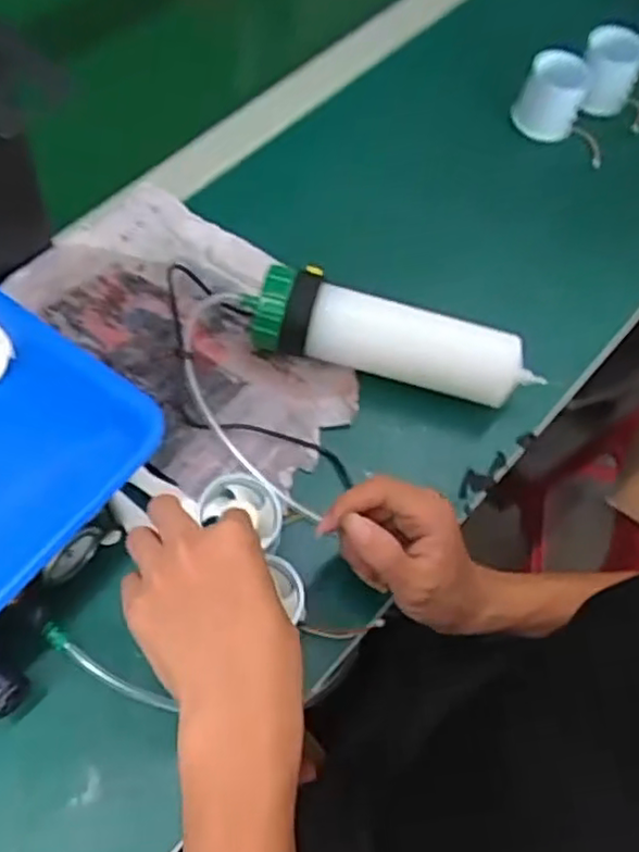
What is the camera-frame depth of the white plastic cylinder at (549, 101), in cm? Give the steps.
Edges: (569, 51), (533, 141)
Actual span parallel to the image plane ≈ 9.1 cm
Span in the image = sqrt((569 - 533)^2 + (141 - 51)^2) = 97 px
Focal length ≈ 720 px
Distance from the camera = focal length * actual span / span in the image = 720 * 9.1 / 97 = 67.5 cm
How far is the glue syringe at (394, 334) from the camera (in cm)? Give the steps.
Edges: (245, 309), (544, 380)
Actual span parallel to the image plane ≈ 22.9 cm
Span in the image = sqrt((544 - 245)^2 + (380 - 309)^2) = 307 px
Distance from the camera = focal length * actual span / span in the image = 720 * 22.9 / 307 = 53.7 cm
